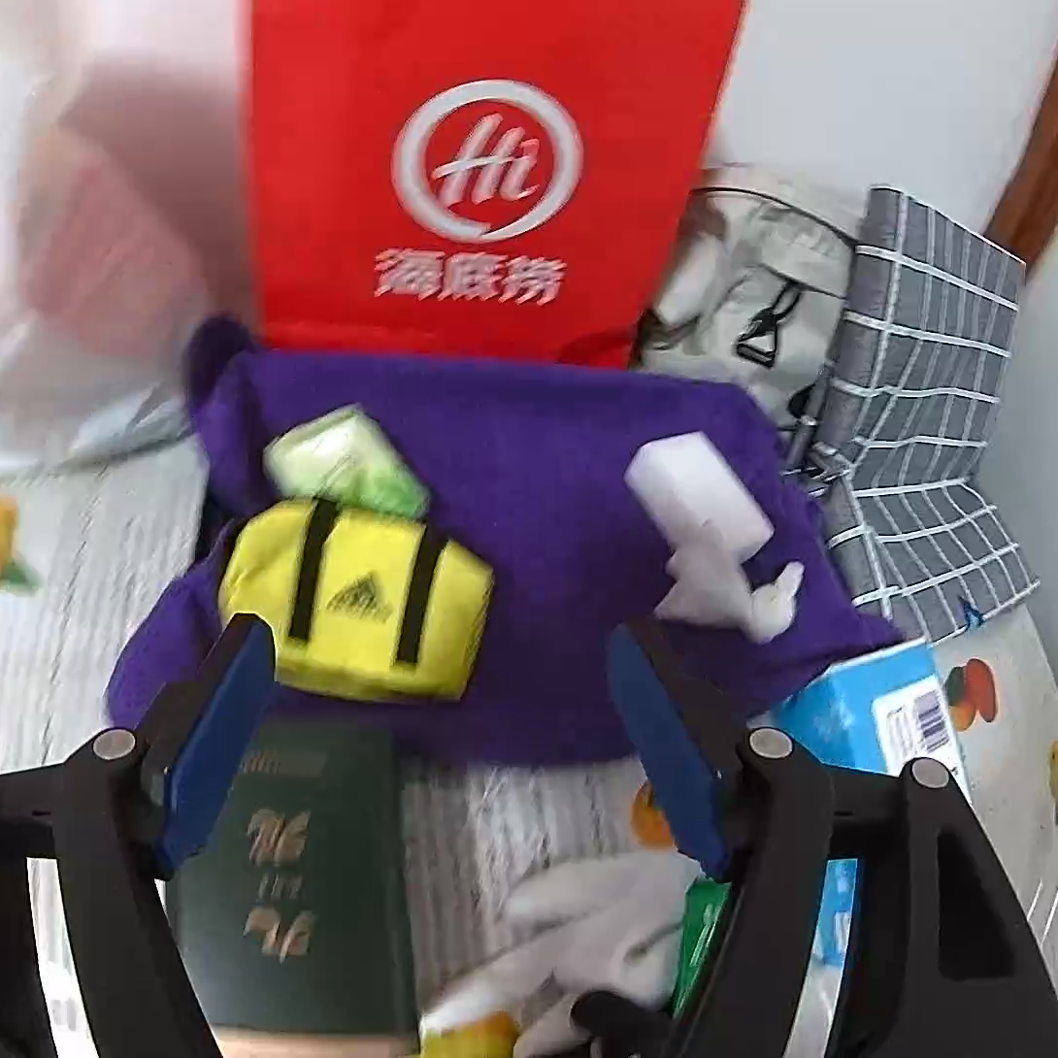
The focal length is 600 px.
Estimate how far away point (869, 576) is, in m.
0.29
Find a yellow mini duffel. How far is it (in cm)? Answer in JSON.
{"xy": [355, 603], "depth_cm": 24.6}
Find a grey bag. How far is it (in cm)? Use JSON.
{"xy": [753, 263], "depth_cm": 32.8}
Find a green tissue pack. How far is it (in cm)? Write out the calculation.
Location: (346, 467)
Endpoints: (270, 444), (407, 467)
Apparent span = √((407 - 270)² + (467 - 444)²) = 139 px
Physical span ≈ 7.1 cm
Depth = focal length · physical span / apparent span = 600 · 7.1 / 139 = 30.6 cm
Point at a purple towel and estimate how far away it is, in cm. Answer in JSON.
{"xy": [530, 477], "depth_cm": 33.5}
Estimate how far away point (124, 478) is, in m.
0.30
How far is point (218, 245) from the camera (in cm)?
37.7
